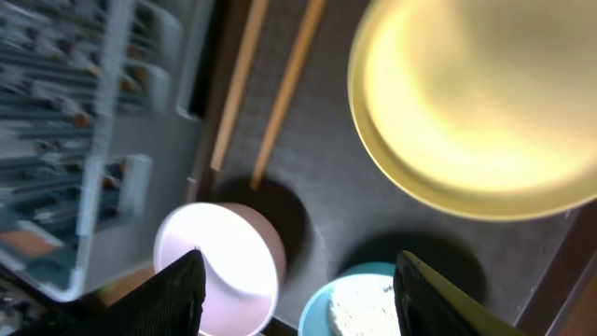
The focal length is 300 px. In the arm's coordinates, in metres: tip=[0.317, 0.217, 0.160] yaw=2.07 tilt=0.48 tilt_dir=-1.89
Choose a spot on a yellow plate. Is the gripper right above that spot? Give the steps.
Yellow plate: pixel (473, 69)
Spot straight below the gripper: (362, 194)
Error right in the picture: about 0.074 m
Error up in the picture: about 0.093 m
Picture right, in the arm's axes = (cos(yaw), sin(yaw)) = (cos(2.07), sin(2.07)) = (-0.479, 0.878)
Picture up, in the arm's axes = (-sin(yaw), cos(yaw)) = (-0.878, -0.479)
Move = error right * picture right + error up * picture up = 0.074 * (-0.479, 0.878) + 0.093 * (-0.878, -0.479) = (-0.117, 0.020) m
Target = tip + move = (0.317, 0.217) + (-0.117, 0.020) = (0.200, 0.237) m
Distance to move = sqrt((-0.117)^2 + 0.020^2) = 0.119 m
Lined up (within 0.02 m)? 0.119 >= 0.02, so no
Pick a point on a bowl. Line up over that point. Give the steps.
Bowl: pixel (222, 229)
Spot straight below the gripper: (362, 194)
Error right in the picture: about -0.128 m
Error up in the picture: about -0.041 m
Picture right, in the arm's axes = (cos(yaw), sin(yaw)) = (cos(2.07), sin(2.07)) = (-0.479, 0.878)
Picture up, in the arm's axes = (-sin(yaw), cos(yaw)) = (-0.878, -0.479)
Move = error right * picture right + error up * picture up = -0.128 * (-0.479, 0.878) + (-0.041) * (-0.878, -0.479) = (0.097, -0.093) m
Target = tip + move = (0.317, 0.217) + (0.097, -0.093) = (0.414, 0.124) m
Distance to move = sqrt(0.097^2 + (-0.093)^2) = 0.134 m
Already lined up (within 0.02 m)? 0.134 >= 0.02, so no
